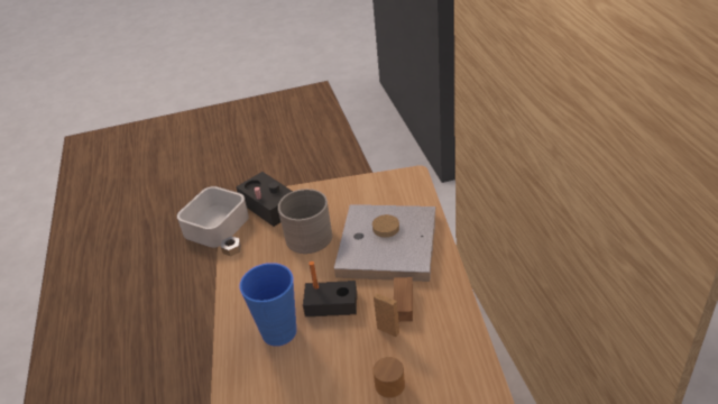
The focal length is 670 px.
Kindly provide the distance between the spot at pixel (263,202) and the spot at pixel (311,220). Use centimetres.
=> 14.9
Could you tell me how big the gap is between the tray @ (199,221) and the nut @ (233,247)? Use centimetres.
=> 0.7
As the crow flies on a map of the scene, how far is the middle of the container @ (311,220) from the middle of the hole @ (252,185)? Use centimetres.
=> 16.4
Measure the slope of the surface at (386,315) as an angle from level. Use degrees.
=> 90
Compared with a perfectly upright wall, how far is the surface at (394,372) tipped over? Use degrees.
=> 89
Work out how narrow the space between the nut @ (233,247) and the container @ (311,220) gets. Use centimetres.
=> 8.3
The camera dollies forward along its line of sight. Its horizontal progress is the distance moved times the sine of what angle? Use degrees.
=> 51
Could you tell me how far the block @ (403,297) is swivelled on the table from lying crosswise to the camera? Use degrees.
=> 86
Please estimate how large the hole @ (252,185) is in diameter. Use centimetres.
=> 3.3
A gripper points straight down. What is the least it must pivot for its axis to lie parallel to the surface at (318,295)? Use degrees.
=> 90
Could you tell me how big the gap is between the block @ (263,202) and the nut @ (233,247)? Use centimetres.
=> 7.2
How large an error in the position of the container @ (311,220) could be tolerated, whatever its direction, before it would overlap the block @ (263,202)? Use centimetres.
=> 3.0
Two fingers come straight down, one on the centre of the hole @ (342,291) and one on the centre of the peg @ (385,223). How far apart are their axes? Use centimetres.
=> 17.1
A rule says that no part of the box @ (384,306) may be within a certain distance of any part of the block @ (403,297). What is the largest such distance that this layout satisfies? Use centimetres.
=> 1.5
